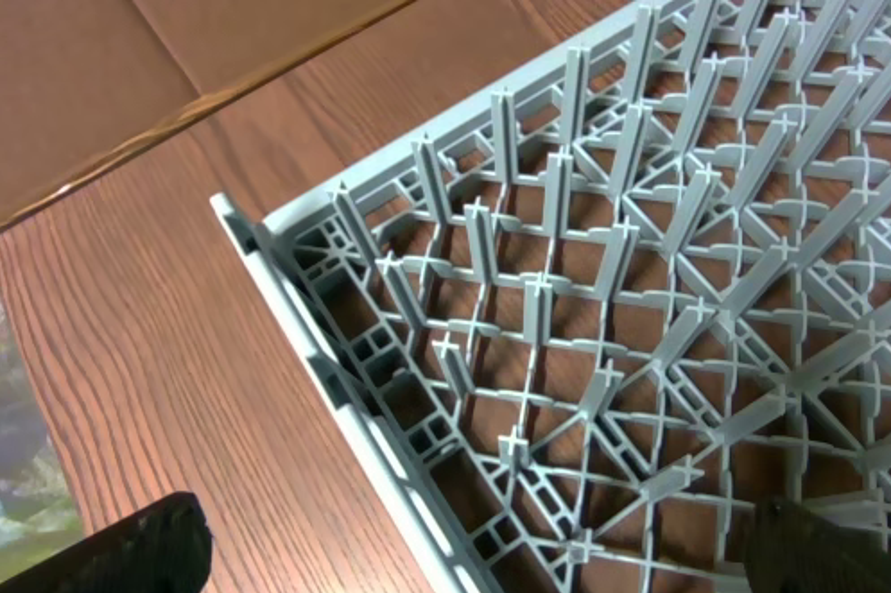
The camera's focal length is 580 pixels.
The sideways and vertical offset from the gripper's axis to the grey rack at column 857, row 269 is 23 cm right and 5 cm down.
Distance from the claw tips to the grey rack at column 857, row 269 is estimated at 35 cm.
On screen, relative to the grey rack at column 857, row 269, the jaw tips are lower.
